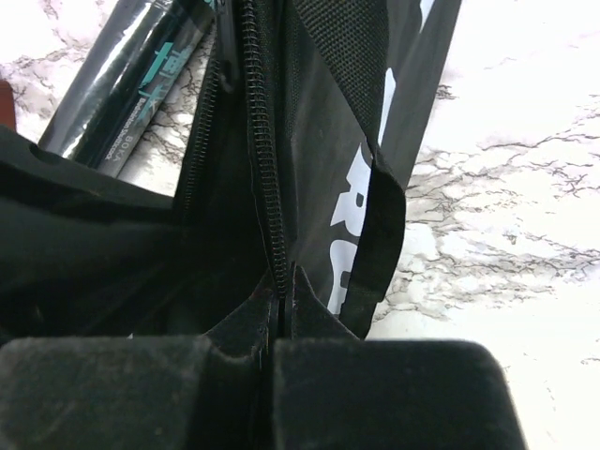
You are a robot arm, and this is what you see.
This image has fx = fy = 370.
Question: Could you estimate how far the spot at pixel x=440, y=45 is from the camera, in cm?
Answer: 27.7 cm

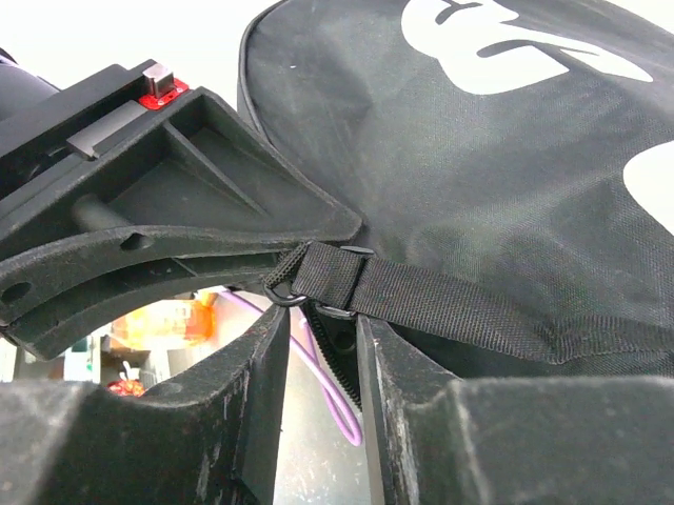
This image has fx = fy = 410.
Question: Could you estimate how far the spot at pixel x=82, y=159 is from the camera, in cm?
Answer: 12.3 cm

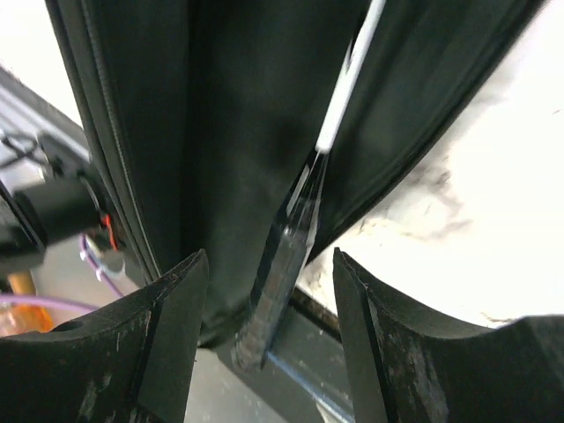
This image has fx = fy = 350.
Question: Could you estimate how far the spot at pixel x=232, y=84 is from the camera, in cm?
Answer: 20.7 cm

